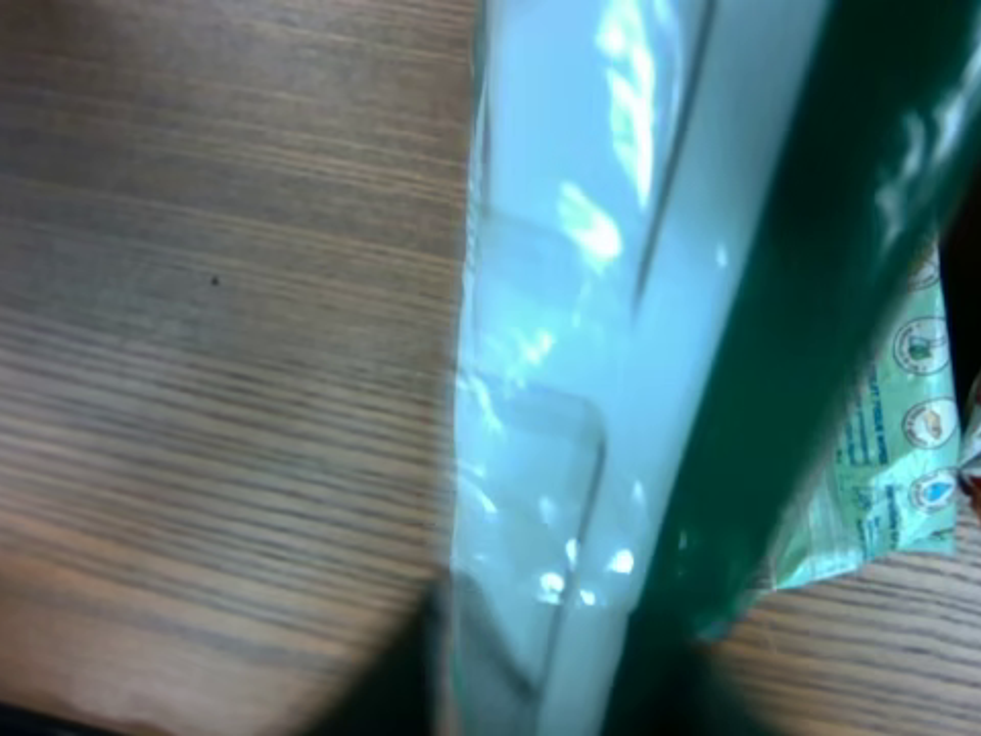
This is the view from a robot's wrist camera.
(1) What distance lies between the pale green wipes packet and the tips of the gripper? Measure in millimetres. Leave out the unit.
Solution: 80
